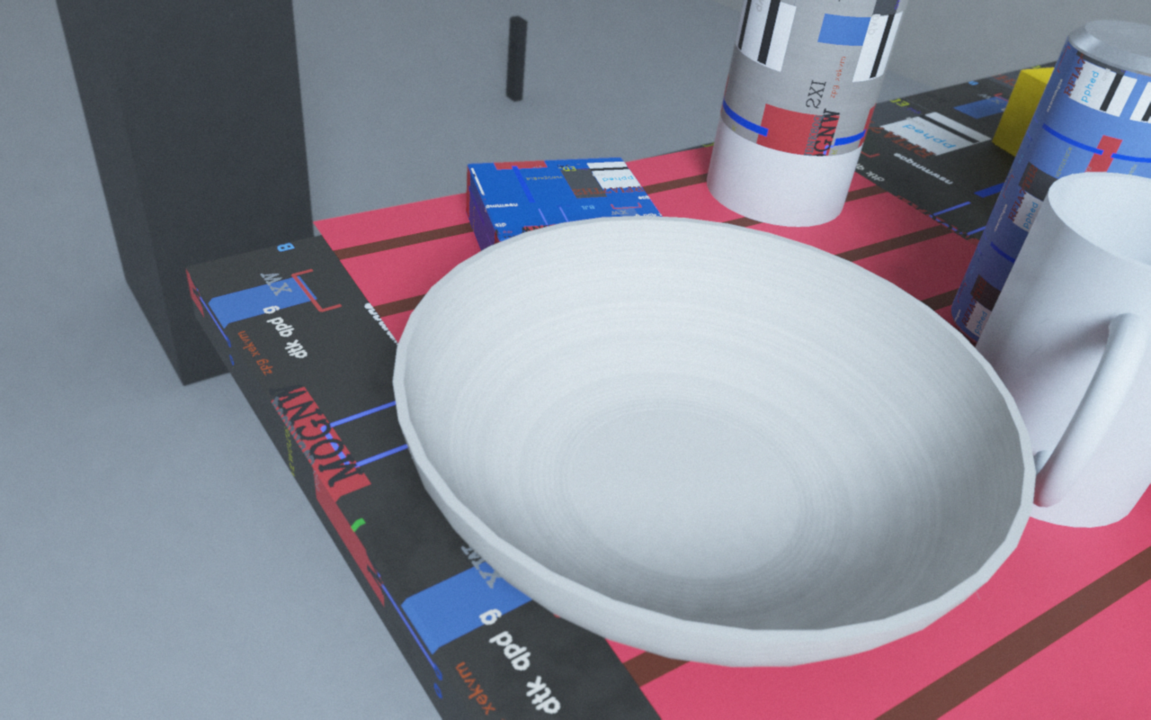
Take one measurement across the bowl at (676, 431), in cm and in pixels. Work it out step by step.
True size: about 18.3 cm
Edges: (397, 348), (1020, 535)
Size in the image = sqrt((1020 - 397)^2 + (535 - 348)^2) = 650 px
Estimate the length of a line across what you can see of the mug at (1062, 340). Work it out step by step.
True size: about 12.0 cm
Edges: (1062, 177), (1062, 525)
Size in the image = 525 - 177 = 348 px
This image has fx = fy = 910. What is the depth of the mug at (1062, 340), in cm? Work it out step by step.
Distance from the camera = focal length * true size / size in the image = 910 * 12.0 / 348 = 31.4 cm
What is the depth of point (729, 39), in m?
3.40
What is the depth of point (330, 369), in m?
0.35
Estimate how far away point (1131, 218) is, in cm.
32.2
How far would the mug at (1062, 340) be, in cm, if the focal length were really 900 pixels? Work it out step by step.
Distance from the camera = focal length * true size / size in the image = 900 * 12.0 / 348 = 31.0 cm
